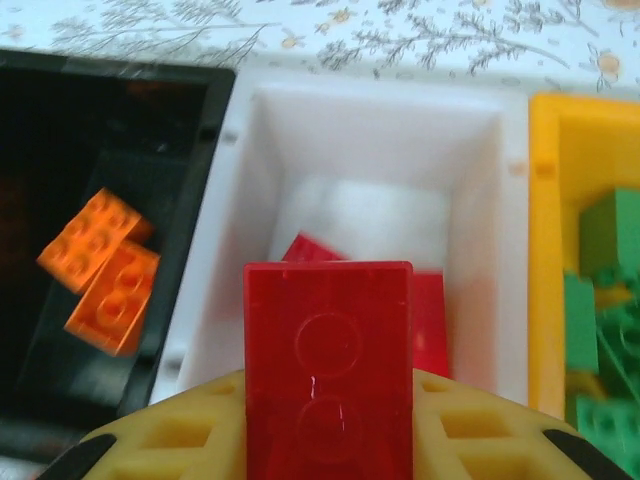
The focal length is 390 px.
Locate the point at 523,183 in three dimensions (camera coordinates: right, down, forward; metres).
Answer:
(0.074, -0.021, 0.143)

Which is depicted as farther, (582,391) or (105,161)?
(105,161)

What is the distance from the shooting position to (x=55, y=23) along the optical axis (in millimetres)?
287

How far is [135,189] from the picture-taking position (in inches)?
9.36

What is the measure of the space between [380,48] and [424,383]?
0.793ft

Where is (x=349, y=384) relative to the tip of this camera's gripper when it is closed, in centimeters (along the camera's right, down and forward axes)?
(0.3, -1.0, -2.5)

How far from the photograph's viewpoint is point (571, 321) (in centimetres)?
16.5

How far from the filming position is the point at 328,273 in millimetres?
69

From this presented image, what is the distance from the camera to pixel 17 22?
0.290 metres

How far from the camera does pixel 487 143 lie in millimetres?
166

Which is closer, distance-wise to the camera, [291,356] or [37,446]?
[291,356]

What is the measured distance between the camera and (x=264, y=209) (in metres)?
0.197

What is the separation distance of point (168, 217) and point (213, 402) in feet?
0.580

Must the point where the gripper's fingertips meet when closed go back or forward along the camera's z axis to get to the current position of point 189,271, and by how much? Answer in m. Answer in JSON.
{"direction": "forward", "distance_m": 0.046}

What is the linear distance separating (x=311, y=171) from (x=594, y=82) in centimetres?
18.9

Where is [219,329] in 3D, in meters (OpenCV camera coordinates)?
(-0.041, 0.035, 0.154)

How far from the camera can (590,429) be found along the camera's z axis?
14.9 cm

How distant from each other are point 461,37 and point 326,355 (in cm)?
26.5

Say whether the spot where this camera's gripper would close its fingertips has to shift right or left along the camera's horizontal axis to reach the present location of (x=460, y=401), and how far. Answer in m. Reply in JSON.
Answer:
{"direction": "right", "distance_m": 0.025}

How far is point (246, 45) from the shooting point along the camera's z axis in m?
0.270

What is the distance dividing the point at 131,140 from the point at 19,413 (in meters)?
0.148

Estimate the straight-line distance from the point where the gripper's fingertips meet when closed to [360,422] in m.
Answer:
0.026

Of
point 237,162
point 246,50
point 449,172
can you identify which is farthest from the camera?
point 246,50

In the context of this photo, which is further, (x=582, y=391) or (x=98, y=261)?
(x=98, y=261)

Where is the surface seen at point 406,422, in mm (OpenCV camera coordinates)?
(14, 32, 67)

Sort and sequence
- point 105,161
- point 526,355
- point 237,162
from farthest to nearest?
point 105,161
point 237,162
point 526,355

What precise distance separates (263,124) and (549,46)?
0.682ft
